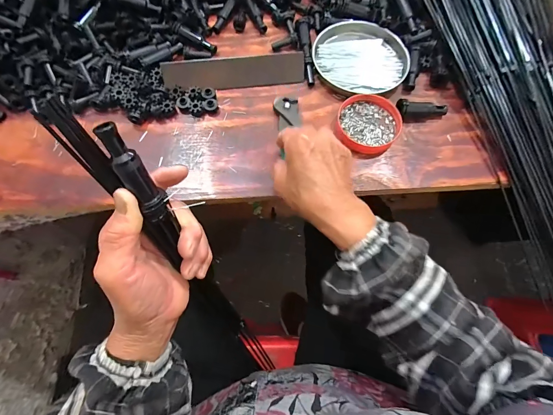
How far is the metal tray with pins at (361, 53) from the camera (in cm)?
42.1
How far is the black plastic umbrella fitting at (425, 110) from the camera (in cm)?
39.1
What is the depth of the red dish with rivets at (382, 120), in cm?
38.4
